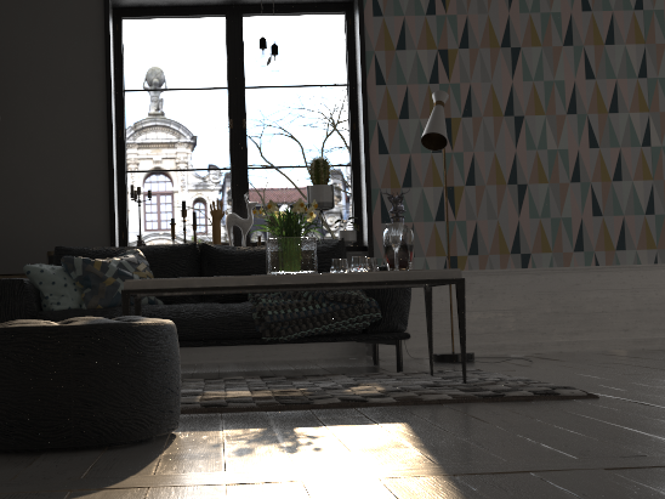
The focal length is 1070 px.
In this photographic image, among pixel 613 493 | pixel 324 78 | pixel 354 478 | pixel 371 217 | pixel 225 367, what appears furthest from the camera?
pixel 324 78

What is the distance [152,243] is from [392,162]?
102ft

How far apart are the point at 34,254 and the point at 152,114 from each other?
31685 mm

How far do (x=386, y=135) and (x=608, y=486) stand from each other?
225 inches

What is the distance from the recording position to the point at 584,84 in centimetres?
781

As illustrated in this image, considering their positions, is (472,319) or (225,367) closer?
(225,367)

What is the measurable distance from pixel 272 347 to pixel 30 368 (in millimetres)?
5022

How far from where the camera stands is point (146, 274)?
612 centimetres

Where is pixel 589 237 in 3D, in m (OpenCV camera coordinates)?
(1.81, -0.09, 7.75)

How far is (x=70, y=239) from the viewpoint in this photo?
7.35 m

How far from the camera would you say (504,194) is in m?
7.70

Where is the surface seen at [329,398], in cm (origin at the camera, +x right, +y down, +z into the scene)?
(-1, 55, 396)

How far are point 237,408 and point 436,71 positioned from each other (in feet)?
14.5

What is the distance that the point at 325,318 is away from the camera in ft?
18.9

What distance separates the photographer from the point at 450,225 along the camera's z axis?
7644 mm

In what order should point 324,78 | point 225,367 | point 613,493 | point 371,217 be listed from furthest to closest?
1. point 324,78
2. point 371,217
3. point 225,367
4. point 613,493

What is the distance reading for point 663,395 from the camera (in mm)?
4010

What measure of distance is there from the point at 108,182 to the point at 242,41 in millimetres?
1427

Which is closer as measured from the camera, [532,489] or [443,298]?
[532,489]

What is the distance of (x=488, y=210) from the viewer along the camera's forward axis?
768 cm

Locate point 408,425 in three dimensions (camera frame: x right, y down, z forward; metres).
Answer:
(0.22, 0.52, 3.22)

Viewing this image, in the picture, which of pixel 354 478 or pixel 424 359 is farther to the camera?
pixel 424 359

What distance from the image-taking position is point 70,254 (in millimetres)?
6268
